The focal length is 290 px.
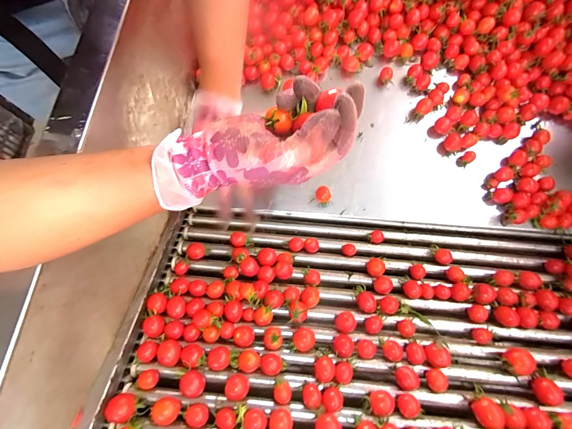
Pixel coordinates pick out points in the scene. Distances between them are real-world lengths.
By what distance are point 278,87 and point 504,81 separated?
0.41m

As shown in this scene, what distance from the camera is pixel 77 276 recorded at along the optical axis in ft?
0.97

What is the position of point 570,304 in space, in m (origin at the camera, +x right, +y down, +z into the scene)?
(0.420, 0.133, 0.432)

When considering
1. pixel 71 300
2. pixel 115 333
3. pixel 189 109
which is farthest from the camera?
pixel 189 109

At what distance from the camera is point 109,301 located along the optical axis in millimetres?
351

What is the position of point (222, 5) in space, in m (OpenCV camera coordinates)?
(-0.076, -0.250, 0.350)

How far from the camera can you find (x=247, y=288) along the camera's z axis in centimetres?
42.3

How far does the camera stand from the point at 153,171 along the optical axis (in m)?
0.23

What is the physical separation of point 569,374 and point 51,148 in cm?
67.1

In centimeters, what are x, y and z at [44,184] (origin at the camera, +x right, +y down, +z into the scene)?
(-17.8, -2.2, 21.6)

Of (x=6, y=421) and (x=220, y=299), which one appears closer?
(x=6, y=421)

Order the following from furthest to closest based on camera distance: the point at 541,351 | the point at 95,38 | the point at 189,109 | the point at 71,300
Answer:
the point at 189,109, the point at 541,351, the point at 95,38, the point at 71,300

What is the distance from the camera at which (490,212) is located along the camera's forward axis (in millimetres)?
526

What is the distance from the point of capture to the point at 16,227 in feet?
0.68

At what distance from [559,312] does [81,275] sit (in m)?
0.64

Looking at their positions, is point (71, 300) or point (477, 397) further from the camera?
point (477, 397)

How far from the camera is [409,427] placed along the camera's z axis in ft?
1.13

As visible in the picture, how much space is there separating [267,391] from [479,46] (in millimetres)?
680

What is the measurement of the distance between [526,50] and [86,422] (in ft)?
2.84

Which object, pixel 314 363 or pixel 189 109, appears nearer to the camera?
pixel 314 363

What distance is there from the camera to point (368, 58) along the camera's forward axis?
0.57 meters

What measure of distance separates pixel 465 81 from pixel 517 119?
11.6cm

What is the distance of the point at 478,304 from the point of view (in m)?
0.43
